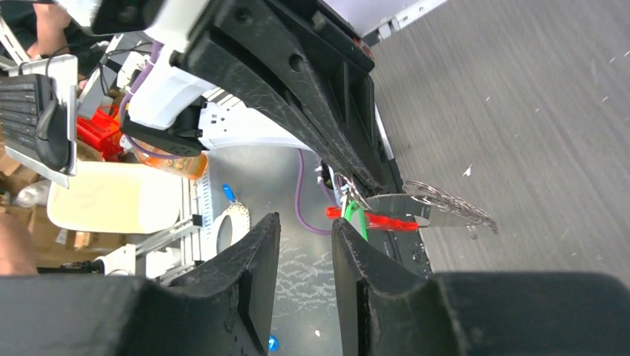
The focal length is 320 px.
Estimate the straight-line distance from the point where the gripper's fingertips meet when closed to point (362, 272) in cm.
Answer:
7.2

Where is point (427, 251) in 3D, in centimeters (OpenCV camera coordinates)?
(18.0, 10.8, 49.5)

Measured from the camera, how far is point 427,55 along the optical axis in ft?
1.895

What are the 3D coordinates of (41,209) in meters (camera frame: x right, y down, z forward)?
(-2.018, 0.207, 2.381)

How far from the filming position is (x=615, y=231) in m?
0.382

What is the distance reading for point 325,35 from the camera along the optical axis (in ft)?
0.588

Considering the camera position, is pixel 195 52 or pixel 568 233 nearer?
pixel 195 52

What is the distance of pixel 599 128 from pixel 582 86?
0.213 ft

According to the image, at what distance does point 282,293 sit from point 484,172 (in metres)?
0.413

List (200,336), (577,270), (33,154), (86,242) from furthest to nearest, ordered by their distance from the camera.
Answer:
(86,242) > (33,154) > (577,270) > (200,336)

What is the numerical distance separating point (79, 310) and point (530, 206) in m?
0.516

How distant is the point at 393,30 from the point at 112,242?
7.864 feet

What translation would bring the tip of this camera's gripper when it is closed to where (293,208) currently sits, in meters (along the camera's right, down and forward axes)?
(-0.032, 0.037, 0.506)

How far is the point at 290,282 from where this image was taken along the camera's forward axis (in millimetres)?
614

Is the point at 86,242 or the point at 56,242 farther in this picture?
the point at 56,242

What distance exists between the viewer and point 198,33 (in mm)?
162

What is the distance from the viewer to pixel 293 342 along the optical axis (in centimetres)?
58.0

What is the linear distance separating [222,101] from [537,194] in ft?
1.541

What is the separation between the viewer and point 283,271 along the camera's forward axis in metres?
0.631

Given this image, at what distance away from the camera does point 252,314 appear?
3.14 inches

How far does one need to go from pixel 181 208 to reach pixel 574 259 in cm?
82.4

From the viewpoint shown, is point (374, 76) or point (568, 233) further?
point (374, 76)

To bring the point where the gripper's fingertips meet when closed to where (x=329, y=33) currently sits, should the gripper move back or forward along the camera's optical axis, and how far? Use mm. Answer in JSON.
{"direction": "forward", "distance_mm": 30}

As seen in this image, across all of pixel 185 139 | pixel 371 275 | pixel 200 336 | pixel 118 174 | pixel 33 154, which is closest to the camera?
pixel 200 336

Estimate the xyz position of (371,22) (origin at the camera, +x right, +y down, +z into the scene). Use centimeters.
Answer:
(12.8, -34.1, 68.3)

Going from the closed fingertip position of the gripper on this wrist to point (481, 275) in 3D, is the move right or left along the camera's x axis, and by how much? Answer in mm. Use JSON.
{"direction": "right", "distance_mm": 22}

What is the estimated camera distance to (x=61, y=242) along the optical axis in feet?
7.699
